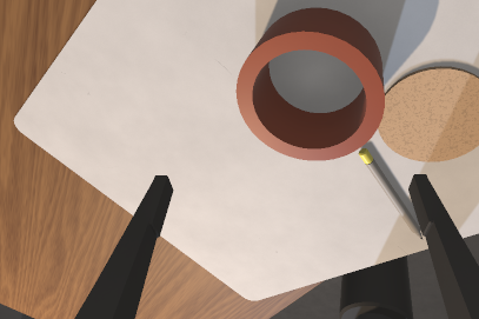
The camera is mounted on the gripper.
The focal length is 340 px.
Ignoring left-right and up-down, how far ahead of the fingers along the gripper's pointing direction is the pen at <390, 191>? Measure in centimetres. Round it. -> 10 centimetres along the approach axis.
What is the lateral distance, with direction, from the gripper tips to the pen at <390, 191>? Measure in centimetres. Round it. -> Roughly 9 centimetres right.
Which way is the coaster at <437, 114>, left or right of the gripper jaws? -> Looks like right.
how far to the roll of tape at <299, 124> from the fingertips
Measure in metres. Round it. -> approx 0.13 metres
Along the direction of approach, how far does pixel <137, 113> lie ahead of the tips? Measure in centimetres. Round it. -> Pixel <137, 113>: 16 centimetres.
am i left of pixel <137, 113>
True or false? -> False.
